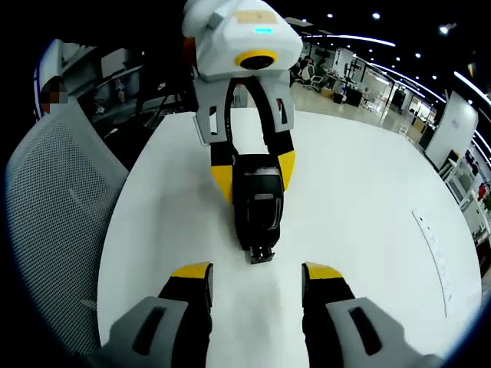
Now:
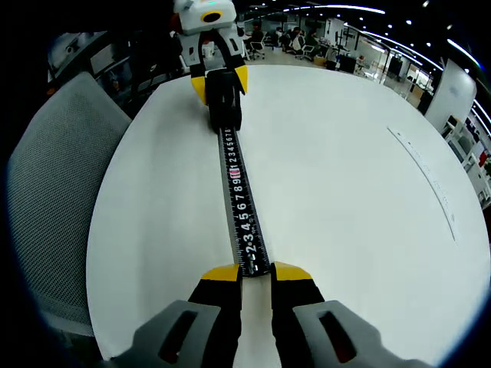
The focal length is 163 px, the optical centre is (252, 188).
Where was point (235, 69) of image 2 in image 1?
[279, 159]
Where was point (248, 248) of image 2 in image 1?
out of view
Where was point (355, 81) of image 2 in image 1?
[376, 134]
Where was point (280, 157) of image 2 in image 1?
hidden
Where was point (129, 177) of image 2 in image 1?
[133, 284]
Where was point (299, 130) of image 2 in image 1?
[339, 241]
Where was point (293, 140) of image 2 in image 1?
[333, 259]
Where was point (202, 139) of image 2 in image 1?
[225, 251]
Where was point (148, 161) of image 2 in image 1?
[155, 269]
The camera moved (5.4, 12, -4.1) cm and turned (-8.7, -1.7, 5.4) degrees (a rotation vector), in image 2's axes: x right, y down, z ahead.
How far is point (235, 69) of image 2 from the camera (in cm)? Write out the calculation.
Match in image 1: (279, 159)
Lens distortion: too large to triangulate
Estimated depth: about 19.7 cm
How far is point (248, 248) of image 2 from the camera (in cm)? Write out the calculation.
Match in image 1: out of view, so can't triangulate
Estimated depth: about 12.1 cm
